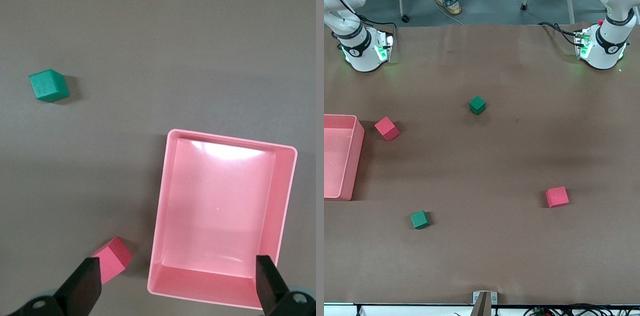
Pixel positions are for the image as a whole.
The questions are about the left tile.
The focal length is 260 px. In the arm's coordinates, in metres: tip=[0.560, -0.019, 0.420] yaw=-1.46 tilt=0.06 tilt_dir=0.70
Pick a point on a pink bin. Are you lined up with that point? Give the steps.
Pink bin: pixel (221, 217)
Where the gripper would land: (195, 179)
Error right in the image ≈ 0.058 m
Error up in the image ≈ -0.088 m
Image right, in the arm's axes = (cos(yaw), sin(yaw)) = (cos(-1.46), sin(-1.46)) = (0.111, -0.994)
Image up, in the arm's axes = (-sin(yaw), cos(yaw)) = (0.994, 0.111)
Move = error right × image right + error up × image up = 0.058 × (0.111, -0.994) + (-0.088) × (0.994, 0.111) = (-0.081, -0.067) m
Target = tip + move = (0.560, -0.019) + (-0.081, -0.067) = (0.479, -0.086) m
Length of the move = √((-0.081)² + (-0.067)²) = 0.105 m
Lined up (within 0.02 m)? 0.105 ≥ 0.02, so no
